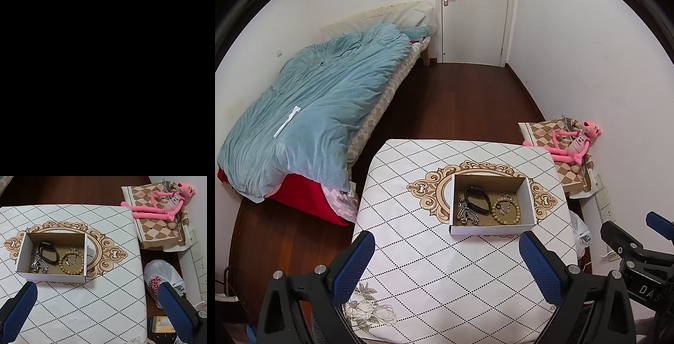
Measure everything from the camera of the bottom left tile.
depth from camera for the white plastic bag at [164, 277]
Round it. Close to 73 centimetres.
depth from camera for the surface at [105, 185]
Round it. Close to 122 centimetres.
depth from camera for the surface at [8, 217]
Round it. Close to 46 centimetres.
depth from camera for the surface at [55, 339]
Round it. Close to 32 centimetres.
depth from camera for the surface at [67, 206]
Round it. Close to 50 centimetres.
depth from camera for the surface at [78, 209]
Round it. Close to 50 centimetres.
